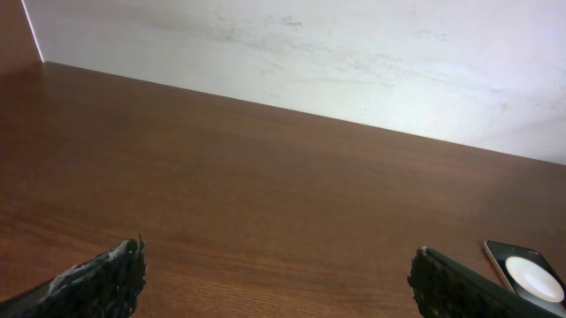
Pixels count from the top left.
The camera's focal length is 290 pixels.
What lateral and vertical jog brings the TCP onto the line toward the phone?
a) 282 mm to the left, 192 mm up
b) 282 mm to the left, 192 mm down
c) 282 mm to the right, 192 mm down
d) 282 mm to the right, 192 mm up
c
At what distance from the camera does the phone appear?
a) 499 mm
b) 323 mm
b
